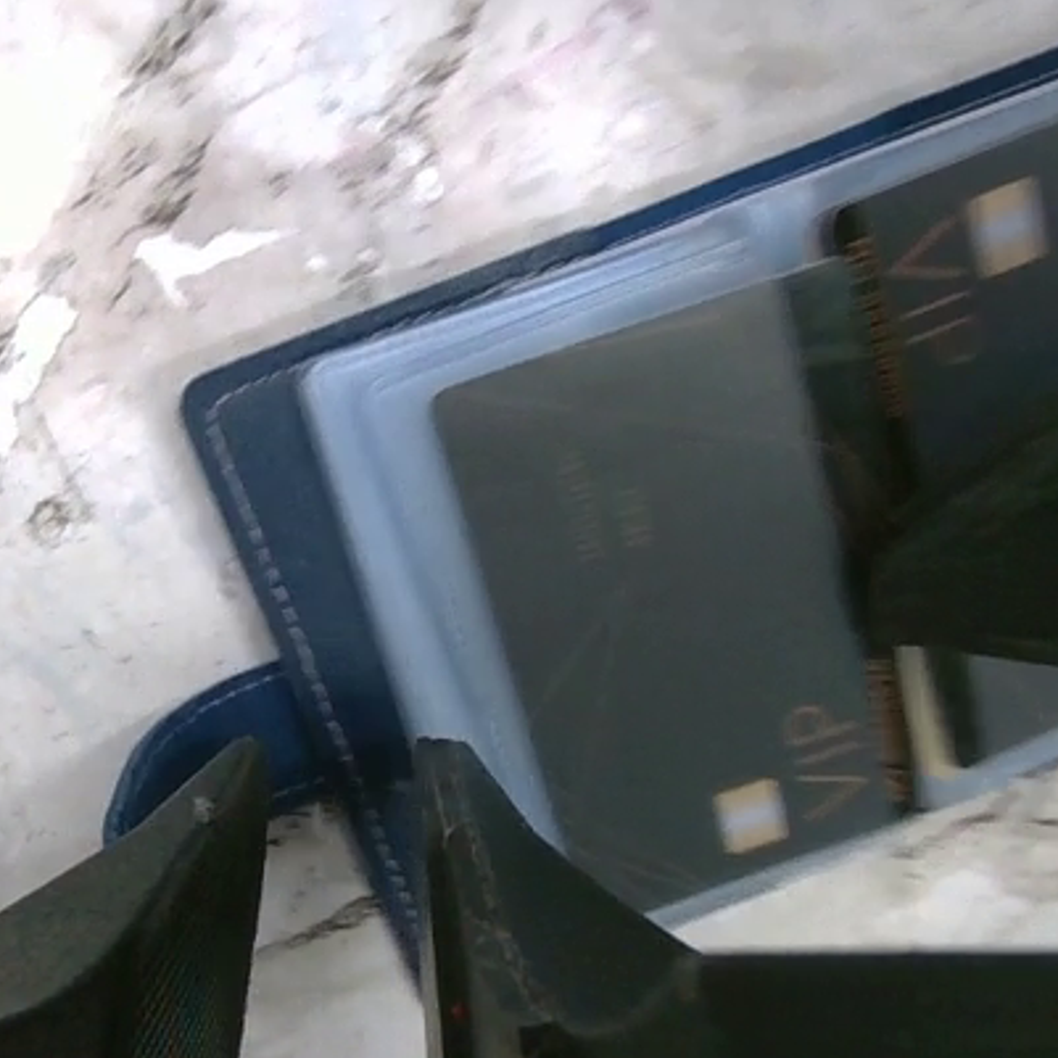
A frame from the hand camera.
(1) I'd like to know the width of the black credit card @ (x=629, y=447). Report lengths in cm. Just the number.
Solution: 4.8
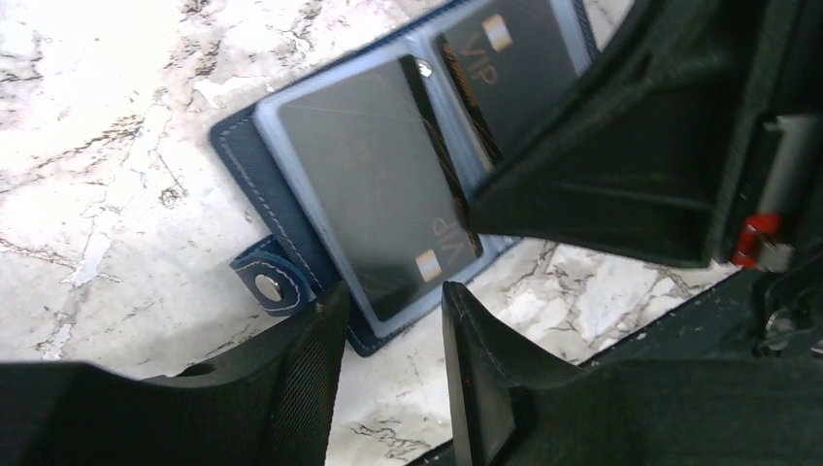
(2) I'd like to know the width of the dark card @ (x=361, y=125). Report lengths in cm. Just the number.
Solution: 5.1
